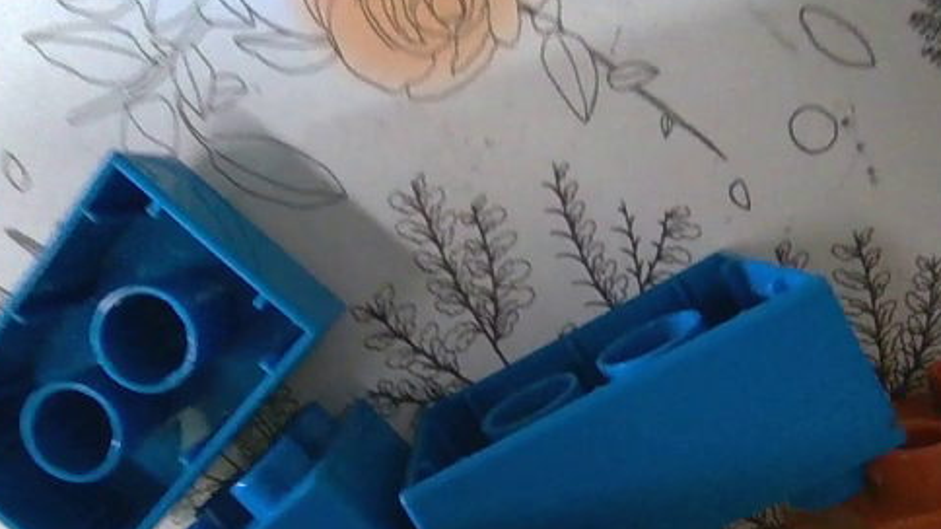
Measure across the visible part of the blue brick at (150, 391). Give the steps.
Physical size ~ 3.1 cm
Endpoints: (24, 285), (220, 450)
Size in pixels = sqrt((220 - 24)**2 + (450 - 285)**2) = 256 px
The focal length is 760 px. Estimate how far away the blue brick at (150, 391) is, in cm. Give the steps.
Depth = focal length * physical size / size in pixels = 760 * 3.1 / 256 = 9.2 cm
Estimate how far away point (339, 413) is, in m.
0.11
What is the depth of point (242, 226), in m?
0.10
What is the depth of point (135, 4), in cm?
10.4
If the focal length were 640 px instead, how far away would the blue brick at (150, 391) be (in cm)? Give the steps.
Depth = focal length * physical size / size in pixels = 640 * 3.1 / 256 = 7.8 cm
